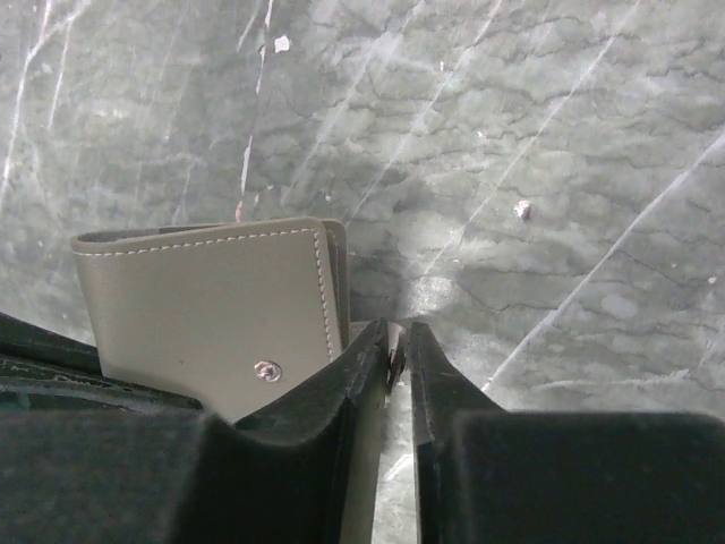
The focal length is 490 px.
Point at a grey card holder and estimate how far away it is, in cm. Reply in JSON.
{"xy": [215, 299], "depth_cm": 14.9}
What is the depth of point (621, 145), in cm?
13.9
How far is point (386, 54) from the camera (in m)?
0.166
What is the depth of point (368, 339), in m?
0.125
